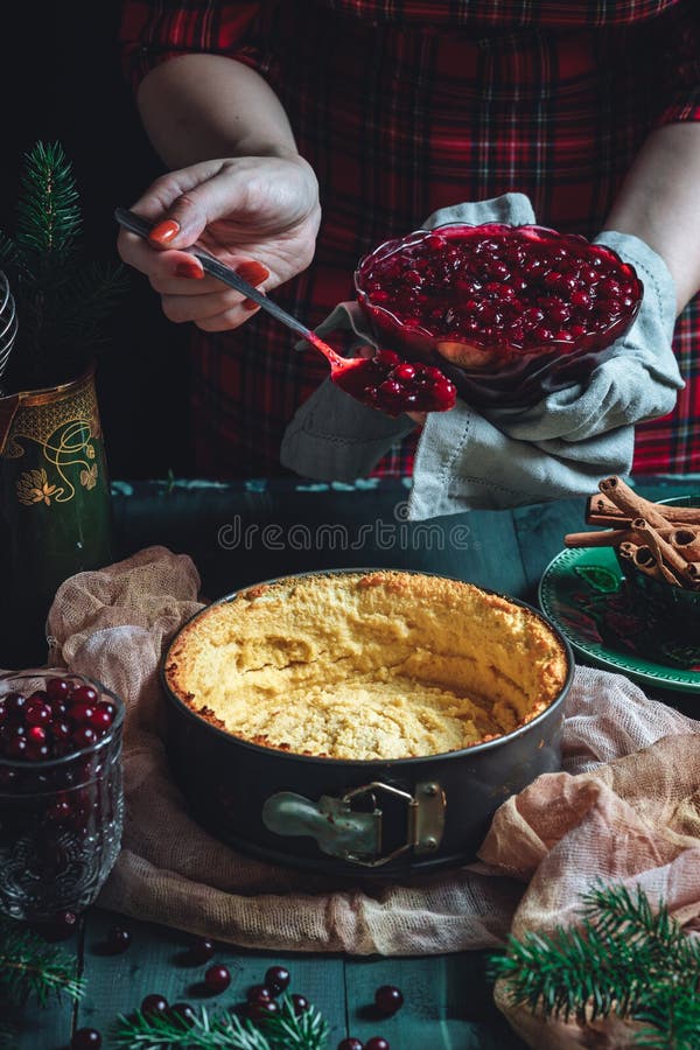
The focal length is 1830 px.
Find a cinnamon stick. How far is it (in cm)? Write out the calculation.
Location: (631, 501)
Endpoints: (601, 481), (665, 524)
Size in pixels = √((665 − 601)² + (524 − 481)²) = 77 px
True size ≈ 4.2 cm
Distance from the camera = focal length × true size / size in pixels = 1830 × 4.2 / 77 = 99.8 cm
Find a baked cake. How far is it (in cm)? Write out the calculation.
Location: (368, 665)
Endpoints: (165, 669), (567, 665)
Size in pixels = √((567 − 165)² + (669 − 665)²) = 402 px
True size ≈ 20.2 cm
Distance from the camera = focal length × true size / size in pixels = 1830 × 20.2 / 402 = 92.0 cm
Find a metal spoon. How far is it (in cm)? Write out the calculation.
Location: (343, 371)
Endpoints: (114, 212), (443, 411)
Size in pixels = √((443 − 114)² + (411 − 212)²) = 385 px
True size ≈ 19.8 cm
Distance from the camera = focal length × true size / size in pixels = 1830 × 19.8 / 385 = 94.1 cm
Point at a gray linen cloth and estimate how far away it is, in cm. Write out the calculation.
Location: (504, 435)
Endpoints: (294, 470), (672, 355)
Size in pixels = √((672 − 294)² + (470 − 355)²) = 395 px
True size ≈ 21.8 cm
Distance from the camera = focal length × true size / size in pixels = 1830 × 21.8 / 395 = 101.0 cm
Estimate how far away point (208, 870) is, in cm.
83.4
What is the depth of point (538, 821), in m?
0.826
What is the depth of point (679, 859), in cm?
80.3
